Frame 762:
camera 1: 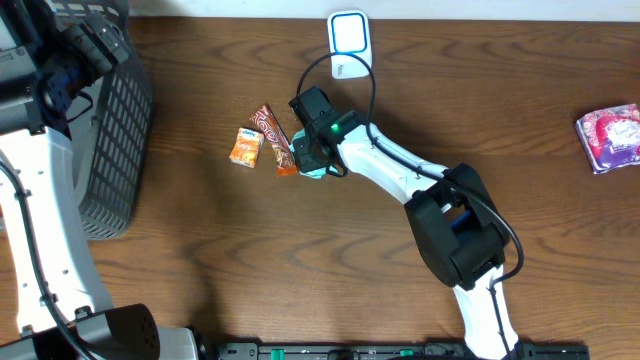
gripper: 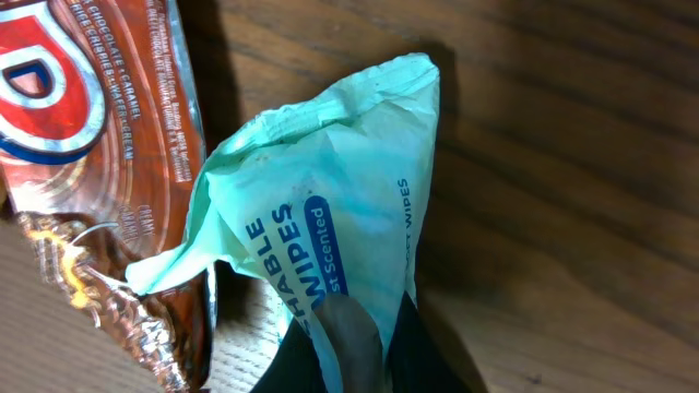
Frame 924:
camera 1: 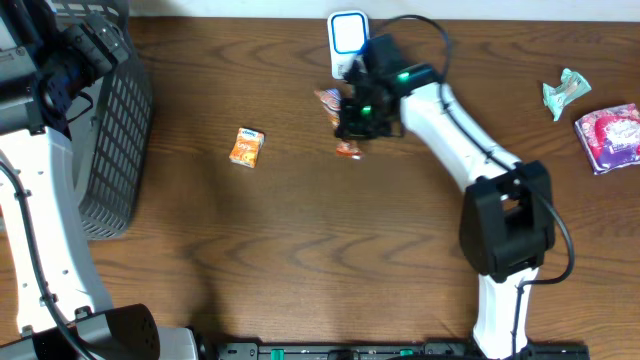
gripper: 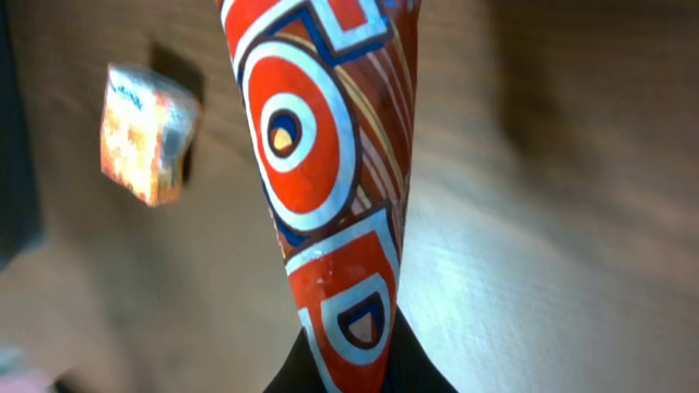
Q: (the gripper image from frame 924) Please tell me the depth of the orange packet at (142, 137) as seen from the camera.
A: That's 21.6 cm.
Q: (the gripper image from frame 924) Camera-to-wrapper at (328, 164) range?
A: 5.7 cm from the camera.
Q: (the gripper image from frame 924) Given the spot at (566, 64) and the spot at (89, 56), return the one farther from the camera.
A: Probably the spot at (89, 56).
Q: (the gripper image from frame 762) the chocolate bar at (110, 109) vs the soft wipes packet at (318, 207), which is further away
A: The chocolate bar, by depth.
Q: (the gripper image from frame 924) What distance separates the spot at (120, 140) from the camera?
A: Looks like 22.5 cm.
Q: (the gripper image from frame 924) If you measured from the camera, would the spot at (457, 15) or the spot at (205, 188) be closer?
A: the spot at (457, 15)
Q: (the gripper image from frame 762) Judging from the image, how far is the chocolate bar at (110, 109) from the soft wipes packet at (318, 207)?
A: Best guess: 6.8 cm.
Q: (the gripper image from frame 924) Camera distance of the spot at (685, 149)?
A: The spot at (685, 149) sits about 12.5 cm away.
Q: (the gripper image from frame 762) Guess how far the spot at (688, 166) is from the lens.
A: Approximately 9.3 cm.
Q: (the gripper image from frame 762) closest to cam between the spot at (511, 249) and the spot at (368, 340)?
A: The spot at (368, 340), by the look of it.
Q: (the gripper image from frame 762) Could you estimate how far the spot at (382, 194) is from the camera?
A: The spot at (382, 194) sits about 7.8 cm away.
